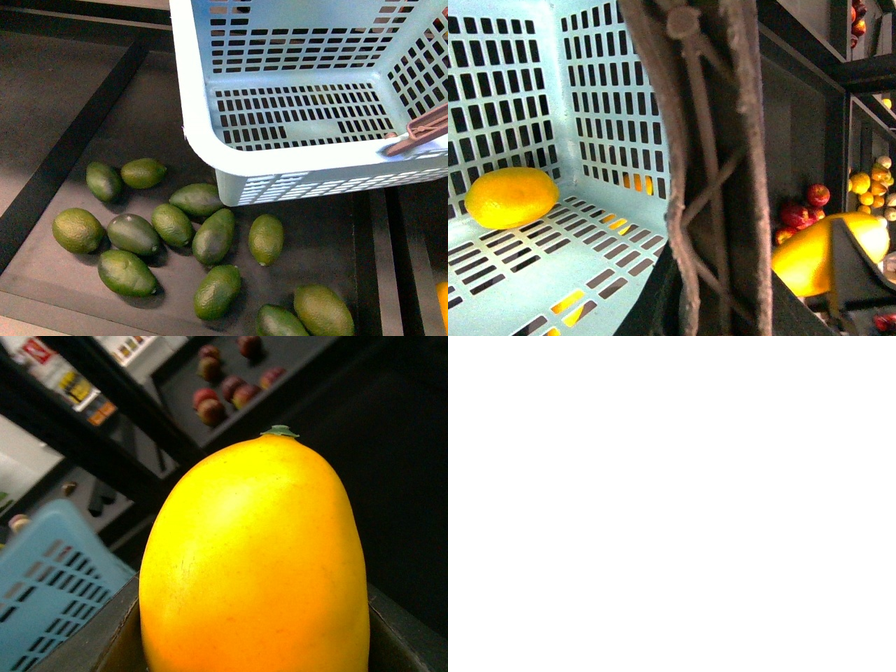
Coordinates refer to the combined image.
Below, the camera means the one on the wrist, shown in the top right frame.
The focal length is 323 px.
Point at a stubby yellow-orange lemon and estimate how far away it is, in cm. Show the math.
Location: (513, 197)
Opposite edges: (502, 169), (520, 225)
Span in the image = √((520 − 502)² + (225 − 169)²) = 59 px
Physical span ≈ 5.3 cm
Depth = focal length × physical span ÷ span in the image = 323 × 5.3 ÷ 59 = 29.0 cm
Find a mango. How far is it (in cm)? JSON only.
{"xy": [817, 255], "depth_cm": 22.2}
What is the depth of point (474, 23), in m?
0.27
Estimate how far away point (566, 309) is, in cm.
22.5
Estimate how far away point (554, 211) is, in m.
0.34
